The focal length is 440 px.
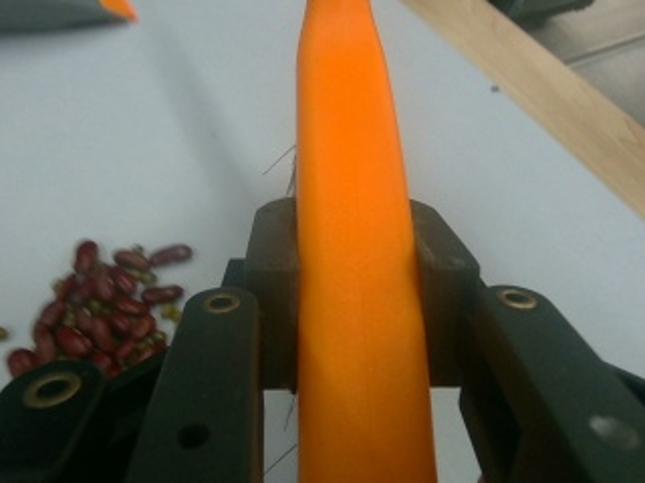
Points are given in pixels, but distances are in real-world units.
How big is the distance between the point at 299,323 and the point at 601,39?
211.3 cm

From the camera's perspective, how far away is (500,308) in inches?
2.72

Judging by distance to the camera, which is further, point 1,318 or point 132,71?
point 132,71

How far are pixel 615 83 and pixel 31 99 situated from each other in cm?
184.7

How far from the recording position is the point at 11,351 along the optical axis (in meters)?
0.144

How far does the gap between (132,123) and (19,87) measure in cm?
6.0

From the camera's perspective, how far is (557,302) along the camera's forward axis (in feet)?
0.628

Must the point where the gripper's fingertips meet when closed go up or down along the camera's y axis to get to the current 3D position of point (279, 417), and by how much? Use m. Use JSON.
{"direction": "down", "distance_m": 0.052}

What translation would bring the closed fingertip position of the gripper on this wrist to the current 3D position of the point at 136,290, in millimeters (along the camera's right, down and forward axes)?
(-74, 12, 47)

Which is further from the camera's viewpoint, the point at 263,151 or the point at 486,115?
the point at 486,115

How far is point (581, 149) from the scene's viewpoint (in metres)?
0.274

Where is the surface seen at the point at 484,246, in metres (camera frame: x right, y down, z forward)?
(0.074, 0.002, 0.201)

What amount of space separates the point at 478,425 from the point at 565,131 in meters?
0.266

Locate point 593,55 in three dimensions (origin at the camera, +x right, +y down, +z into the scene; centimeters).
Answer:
(99.6, -68.6, 162.9)

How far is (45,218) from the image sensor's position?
0.172 metres

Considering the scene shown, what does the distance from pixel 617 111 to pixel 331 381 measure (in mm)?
331

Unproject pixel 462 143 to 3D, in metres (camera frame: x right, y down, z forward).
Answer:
(0.075, -0.052, 0.236)

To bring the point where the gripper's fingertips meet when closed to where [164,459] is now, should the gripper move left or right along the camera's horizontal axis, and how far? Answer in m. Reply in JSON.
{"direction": "left", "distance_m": 0.021}

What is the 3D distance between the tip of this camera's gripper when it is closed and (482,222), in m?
0.120

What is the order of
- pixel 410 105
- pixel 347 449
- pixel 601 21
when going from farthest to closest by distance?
pixel 601 21, pixel 410 105, pixel 347 449

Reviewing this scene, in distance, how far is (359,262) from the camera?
6.9 cm

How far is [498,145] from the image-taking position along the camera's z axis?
0.787ft

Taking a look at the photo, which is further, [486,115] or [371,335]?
[486,115]

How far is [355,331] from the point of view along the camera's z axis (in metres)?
0.070

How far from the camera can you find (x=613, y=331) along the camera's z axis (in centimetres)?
18.9

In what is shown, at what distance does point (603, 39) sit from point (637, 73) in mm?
204

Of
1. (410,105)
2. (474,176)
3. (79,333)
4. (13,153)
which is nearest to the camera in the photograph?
(79,333)
